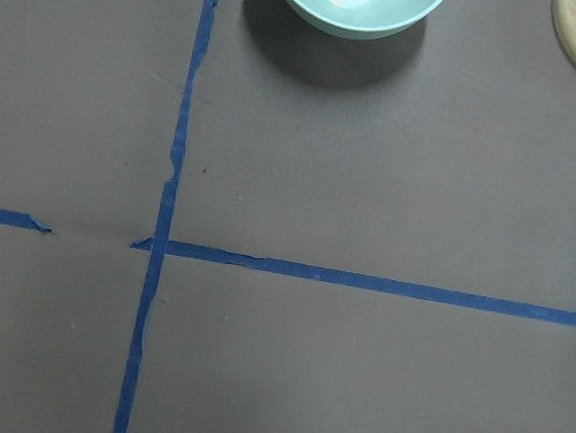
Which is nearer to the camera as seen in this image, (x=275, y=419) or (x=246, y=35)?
(x=275, y=419)

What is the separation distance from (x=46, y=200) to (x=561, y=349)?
15.07 inches

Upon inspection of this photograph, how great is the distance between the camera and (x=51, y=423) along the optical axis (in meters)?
0.364

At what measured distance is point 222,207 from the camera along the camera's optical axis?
383 millimetres

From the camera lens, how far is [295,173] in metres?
0.387

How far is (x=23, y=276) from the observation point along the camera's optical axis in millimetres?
373

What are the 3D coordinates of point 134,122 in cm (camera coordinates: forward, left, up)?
(38.6, 10.8, 6.6)

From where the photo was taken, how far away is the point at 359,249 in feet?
1.256

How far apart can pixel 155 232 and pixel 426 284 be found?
196mm

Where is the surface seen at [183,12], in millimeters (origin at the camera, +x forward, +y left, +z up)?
(395, 75, 146)

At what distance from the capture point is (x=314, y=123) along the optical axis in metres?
0.391

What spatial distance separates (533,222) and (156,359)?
289 mm

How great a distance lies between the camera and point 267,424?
14.50 inches

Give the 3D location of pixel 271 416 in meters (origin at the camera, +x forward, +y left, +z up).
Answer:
(0.369, 0.012, -0.139)

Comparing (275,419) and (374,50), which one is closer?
(275,419)

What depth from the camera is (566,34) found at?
398mm

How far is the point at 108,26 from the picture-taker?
39.2 cm

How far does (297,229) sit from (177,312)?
0.334 ft

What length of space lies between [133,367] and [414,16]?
299 millimetres

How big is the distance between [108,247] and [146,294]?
4.2 cm
